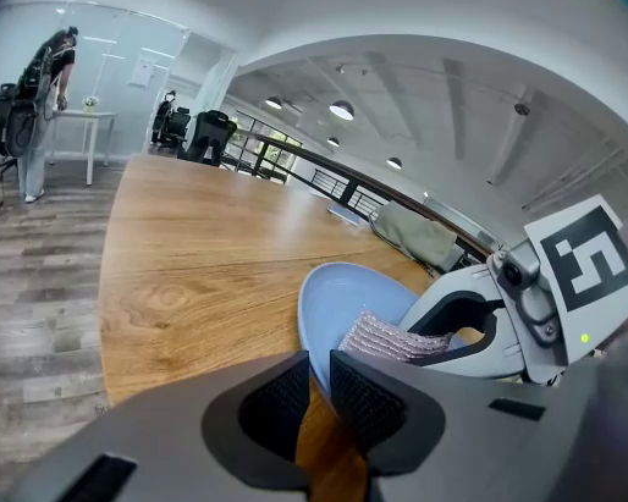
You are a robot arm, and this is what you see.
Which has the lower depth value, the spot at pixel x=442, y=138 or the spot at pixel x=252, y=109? the spot at pixel x=442, y=138
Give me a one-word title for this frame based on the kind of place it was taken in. Office
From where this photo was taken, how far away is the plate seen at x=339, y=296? 0.7 feet
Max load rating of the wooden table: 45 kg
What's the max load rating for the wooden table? 45 kg
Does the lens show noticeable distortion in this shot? Yes, it's a wide fisheye view with the table edge and ceiling visibly curved.
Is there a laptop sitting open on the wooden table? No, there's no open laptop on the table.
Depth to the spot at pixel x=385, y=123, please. 16.1 feet
